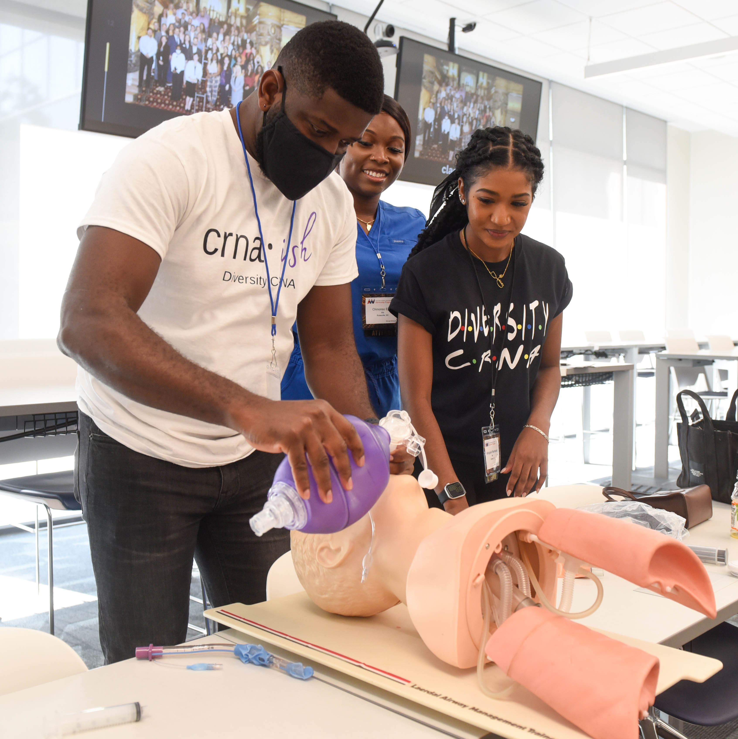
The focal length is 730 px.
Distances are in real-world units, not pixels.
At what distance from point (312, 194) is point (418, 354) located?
1.44ft

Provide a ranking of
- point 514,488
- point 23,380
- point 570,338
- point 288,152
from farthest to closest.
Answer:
point 570,338 > point 23,380 > point 514,488 > point 288,152

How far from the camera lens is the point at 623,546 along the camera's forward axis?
2.22ft

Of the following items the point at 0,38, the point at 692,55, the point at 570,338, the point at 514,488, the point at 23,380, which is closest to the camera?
the point at 514,488

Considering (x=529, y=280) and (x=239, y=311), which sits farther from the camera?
(x=529, y=280)

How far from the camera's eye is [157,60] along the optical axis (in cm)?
359

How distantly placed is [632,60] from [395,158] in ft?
15.8

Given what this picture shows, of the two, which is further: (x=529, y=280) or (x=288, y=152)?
(x=529, y=280)

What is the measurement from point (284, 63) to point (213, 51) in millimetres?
3118

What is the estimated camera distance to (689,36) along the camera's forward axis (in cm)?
587

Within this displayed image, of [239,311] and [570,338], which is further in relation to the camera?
[570,338]

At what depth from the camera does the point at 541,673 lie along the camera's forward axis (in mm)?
679

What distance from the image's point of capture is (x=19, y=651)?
916 mm

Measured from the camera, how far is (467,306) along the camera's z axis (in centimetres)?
154

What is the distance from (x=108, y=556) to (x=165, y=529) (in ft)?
0.30

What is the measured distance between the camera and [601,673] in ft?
2.15

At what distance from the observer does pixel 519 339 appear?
1575 mm

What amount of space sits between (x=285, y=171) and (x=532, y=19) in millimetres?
5176

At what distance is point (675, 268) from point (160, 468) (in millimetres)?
9123

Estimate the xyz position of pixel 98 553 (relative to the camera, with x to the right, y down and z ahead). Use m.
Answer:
(-0.41, 0.28, 1.10)

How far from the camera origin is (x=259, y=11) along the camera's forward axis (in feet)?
13.0

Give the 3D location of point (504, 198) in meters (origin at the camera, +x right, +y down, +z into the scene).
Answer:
(0.29, -0.36, 1.54)

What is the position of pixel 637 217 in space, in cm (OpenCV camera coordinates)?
(309, -174, 843)
